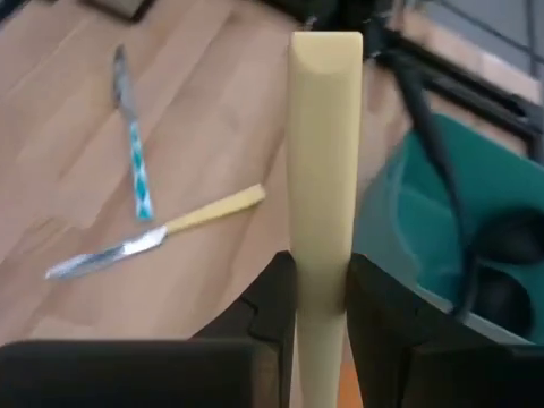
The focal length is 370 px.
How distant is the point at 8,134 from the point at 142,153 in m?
0.124

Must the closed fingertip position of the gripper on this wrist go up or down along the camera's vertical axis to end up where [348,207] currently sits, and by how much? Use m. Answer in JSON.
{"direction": "up", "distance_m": 0.018}

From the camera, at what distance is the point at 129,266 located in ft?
1.144

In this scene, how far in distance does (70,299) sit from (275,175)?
0.788 feet

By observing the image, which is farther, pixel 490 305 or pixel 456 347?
pixel 490 305

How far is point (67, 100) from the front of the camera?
0.401 m

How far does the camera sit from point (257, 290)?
7.8cm

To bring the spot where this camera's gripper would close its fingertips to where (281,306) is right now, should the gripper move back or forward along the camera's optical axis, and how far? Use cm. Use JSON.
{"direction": "back", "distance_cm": 3.7}

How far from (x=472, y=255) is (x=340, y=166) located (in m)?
0.360

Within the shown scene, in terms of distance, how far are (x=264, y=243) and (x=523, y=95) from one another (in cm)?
58.6

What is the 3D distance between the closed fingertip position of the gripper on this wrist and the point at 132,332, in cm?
27.5

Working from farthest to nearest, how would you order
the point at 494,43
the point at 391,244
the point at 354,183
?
the point at 494,43 > the point at 391,244 > the point at 354,183

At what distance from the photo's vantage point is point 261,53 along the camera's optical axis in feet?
1.670

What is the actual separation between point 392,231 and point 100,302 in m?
0.264

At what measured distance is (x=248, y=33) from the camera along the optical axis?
0.519m

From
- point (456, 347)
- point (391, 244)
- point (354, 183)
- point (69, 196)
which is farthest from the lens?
point (69, 196)

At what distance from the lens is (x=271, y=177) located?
16.96 inches

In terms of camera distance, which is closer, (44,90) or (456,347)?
(456,347)

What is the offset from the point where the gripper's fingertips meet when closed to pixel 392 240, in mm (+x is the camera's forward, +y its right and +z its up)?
(207, 90, -13)

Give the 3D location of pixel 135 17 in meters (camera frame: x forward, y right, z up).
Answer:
(0.469, -0.171, 0.235)

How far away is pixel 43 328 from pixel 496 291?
0.468m

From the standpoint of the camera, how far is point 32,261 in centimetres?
32.9

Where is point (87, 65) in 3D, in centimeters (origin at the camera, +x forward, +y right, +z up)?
(42.6, -20.9, 15.8)

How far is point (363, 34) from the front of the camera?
1.788 ft

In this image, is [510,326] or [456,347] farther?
[510,326]

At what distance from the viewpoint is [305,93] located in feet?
0.281

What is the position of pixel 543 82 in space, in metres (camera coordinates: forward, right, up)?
(2.337, 1.814, 0.815)
